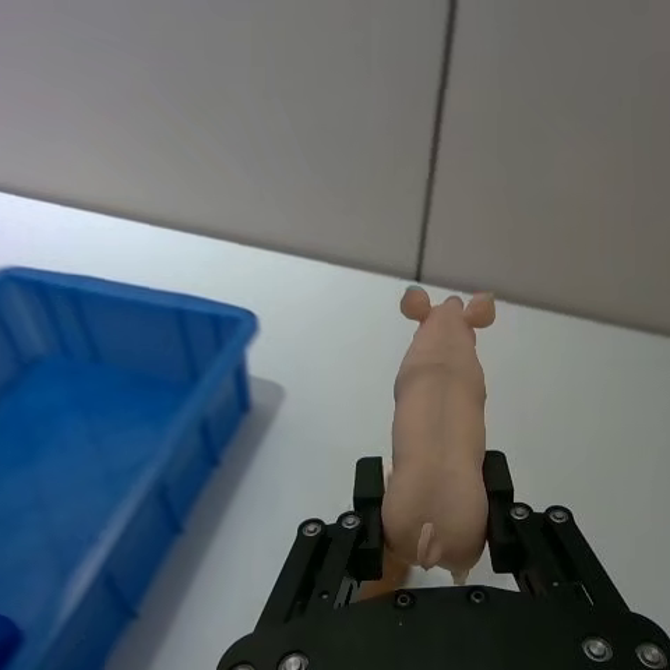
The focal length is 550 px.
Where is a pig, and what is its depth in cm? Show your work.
Pixel: (434, 510)
Edges: (393, 432), (485, 439)
Span in pixels = √((485 - 393)² + (439 - 432)²) = 92 px
Real span ≈ 2.7 cm
Distance from the camera = focal length × real span / span in pixels = 550 × 2.7 / 92 = 16.1 cm
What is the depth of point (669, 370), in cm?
44.5
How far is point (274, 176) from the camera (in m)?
0.495
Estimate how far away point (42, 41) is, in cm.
46.7
